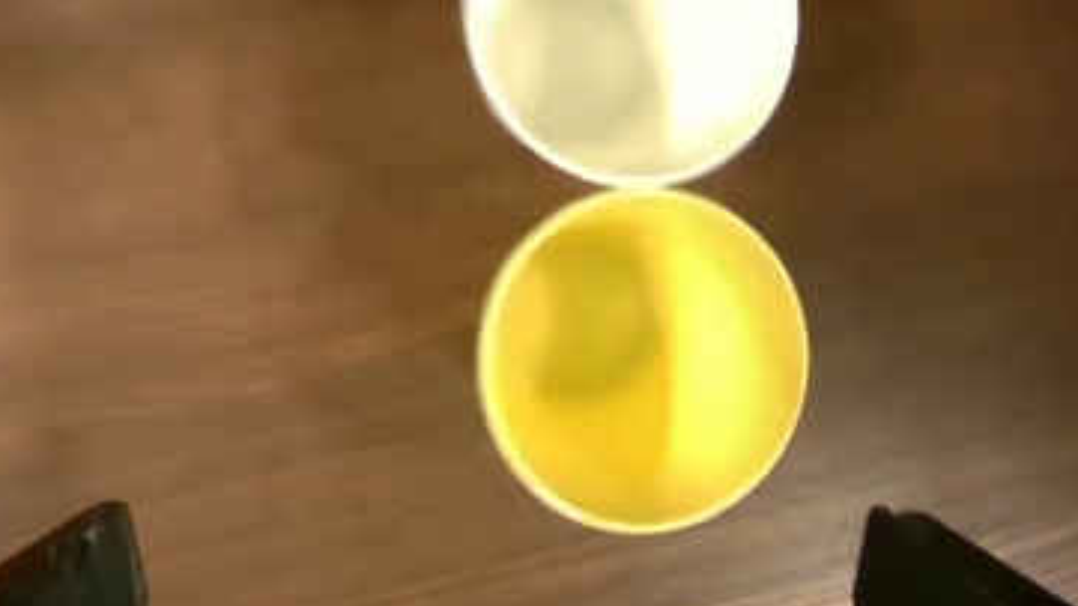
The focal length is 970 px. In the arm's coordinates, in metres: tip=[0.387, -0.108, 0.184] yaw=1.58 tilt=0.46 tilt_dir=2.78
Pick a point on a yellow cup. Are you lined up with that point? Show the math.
Yellow cup: pixel (643, 323)
Where the gripper would land: (410, 311)
Gap right in the picture ≈ 0.072 m
Gap up in the picture ≈ -0.004 m
Picture right, in the arm's axes = (cos(yaw), sin(yaw)) = (cos(1.58), sin(1.58)) = (-0.009, 1.000)
Picture up, in the arm's axes = (-sin(yaw), cos(yaw)) = (-1.000, -0.009)
Move = gap right × picture right + gap up × picture up = 0.072 × (-0.009, 1.000) + (-0.004) × (-1.000, -0.009) = (0.003, 0.072) m
Goal = tip + move = (0.387, -0.108) + (0.003, 0.072) = (0.390, -0.036) m
Distance to move = √(0.003² + 0.072²) = 0.072 m
Lined up (within 0.02 m)? 0.072 ≥ 0.02, so no
